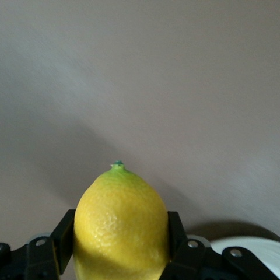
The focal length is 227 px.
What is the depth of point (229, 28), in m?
0.236
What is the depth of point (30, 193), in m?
0.249
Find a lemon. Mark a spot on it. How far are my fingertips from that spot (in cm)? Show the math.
Where the fingertips would meet: at (122, 228), depth ≈ 16.4 cm
Lemon: at (121, 224), depth ≈ 12.7 cm
Ahead = object depth - fingertip depth = 12.7 - 16.4 = -3.7 cm
Right of the fingertips ≈ 0.2 cm
Down from the fingertips ≈ -1.6 cm
Total distance = √(ahead² + right² + down²) = √((-3.7)² + 0.2² + (-1.6)²) = 4.0 cm
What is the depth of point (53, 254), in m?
0.106
